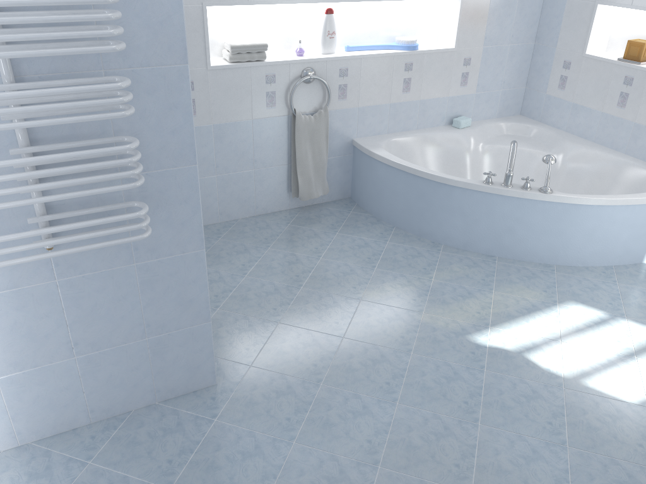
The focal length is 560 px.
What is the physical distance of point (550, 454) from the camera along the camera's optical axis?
212 centimetres

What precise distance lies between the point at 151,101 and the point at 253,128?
178cm

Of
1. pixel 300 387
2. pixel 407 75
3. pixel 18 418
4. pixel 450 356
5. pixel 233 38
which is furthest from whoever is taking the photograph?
pixel 407 75

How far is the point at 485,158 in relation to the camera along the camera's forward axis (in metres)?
4.11

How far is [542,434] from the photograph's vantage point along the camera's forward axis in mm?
2200

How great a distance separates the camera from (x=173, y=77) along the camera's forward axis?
5.69 feet

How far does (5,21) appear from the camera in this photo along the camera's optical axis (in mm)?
1361

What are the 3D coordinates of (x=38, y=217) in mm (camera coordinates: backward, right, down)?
(-1699, -863, -74)

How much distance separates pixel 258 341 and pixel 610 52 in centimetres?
318

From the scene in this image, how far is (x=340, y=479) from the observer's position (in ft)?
6.54

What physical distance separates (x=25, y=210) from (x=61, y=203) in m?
0.10

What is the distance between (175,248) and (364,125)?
2192mm

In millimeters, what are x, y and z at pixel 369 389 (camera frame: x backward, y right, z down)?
(-2391, 198, 629)

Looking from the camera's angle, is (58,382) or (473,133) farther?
(473,133)

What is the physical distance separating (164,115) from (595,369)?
7.02ft

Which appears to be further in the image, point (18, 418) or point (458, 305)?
point (458, 305)

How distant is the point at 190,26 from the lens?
3.05 meters

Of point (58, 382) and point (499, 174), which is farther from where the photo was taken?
point (499, 174)

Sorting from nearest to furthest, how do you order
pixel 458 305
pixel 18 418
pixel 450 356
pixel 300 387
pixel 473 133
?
pixel 18 418
pixel 300 387
pixel 450 356
pixel 458 305
pixel 473 133

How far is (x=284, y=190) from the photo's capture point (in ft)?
12.5

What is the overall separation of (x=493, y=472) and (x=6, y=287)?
1.79 m

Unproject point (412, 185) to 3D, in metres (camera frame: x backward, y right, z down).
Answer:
(-3.49, 0.56, -0.35)

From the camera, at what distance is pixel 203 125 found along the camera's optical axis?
334 centimetres
